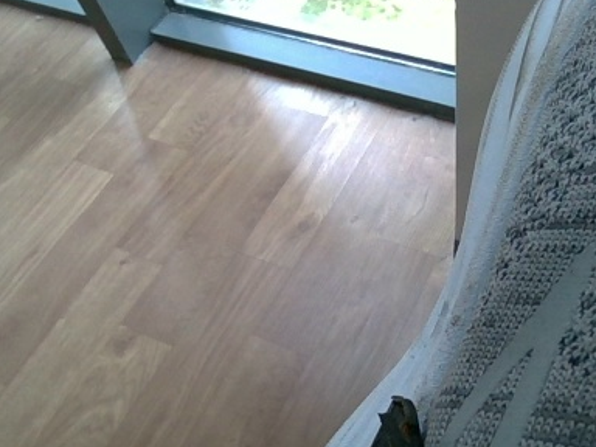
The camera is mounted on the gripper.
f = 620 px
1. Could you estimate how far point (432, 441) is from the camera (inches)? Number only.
3.3
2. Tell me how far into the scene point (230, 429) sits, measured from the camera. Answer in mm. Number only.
866
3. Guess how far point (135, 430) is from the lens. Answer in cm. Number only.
89.8
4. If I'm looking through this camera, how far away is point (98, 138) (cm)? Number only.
131.2
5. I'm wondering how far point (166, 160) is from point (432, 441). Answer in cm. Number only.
118.6
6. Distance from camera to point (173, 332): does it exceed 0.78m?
yes
